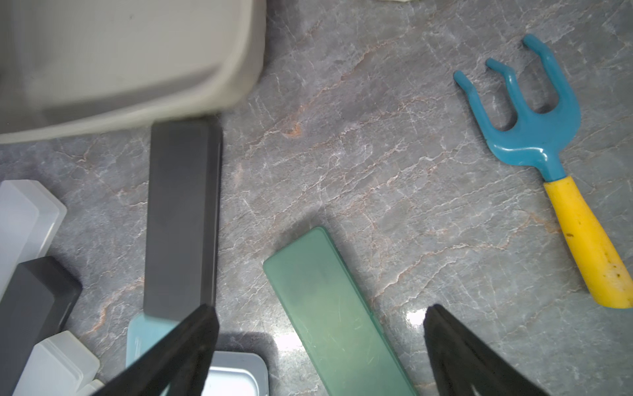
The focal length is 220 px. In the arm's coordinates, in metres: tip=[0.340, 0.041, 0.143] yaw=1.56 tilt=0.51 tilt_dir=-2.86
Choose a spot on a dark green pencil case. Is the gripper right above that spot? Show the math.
Dark green pencil case: pixel (328, 309)
Where the gripper would land: (337, 256)
Gap right in the image ~ -0.008 m
Gap up in the image ~ -0.044 m
Image right, in the arm's axes = (cos(yaw), sin(yaw)) = (cos(1.56), sin(1.56)) = (0.011, 1.000)
Image up, in the arm's axes = (-sin(yaw), cos(yaw)) = (-1.000, 0.011)
Move = gap right * image right + gap up * image up = -0.008 * (0.011, 1.000) + (-0.044) * (-1.000, 0.011) = (0.044, -0.008) m
New position = tip + move = (0.340, 0.041) + (0.044, -0.008) = (0.384, 0.033) m
Length of the move = sqrt(0.044**2 + (-0.008)**2) = 0.045 m
Lined up (within 0.02 m)? 0.045 >= 0.02, so no
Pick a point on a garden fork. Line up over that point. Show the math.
Garden fork: pixel (527, 130)
Where the gripper would land: (337, 256)
Gap right in the image ~ 0.163 m
Gap up in the image ~ 0.106 m
Image right, in the arm's axes = (cos(yaw), sin(yaw)) = (cos(1.56), sin(1.56)) = (0.011, 1.000)
Image up, in the arm's axes = (-sin(yaw), cos(yaw)) = (-1.000, 0.011)
Move = gap right * image right + gap up * image up = 0.163 * (0.011, 1.000) + 0.106 * (-1.000, 0.011) = (-0.104, 0.164) m
New position = tip + move = (0.340, 0.041) + (-0.104, 0.164) = (0.236, 0.205) m
Length of the move = sqrt((-0.104)**2 + 0.164**2) = 0.194 m
Lined up to begin with (within 0.02 m)? 0.194 >= 0.02, so no
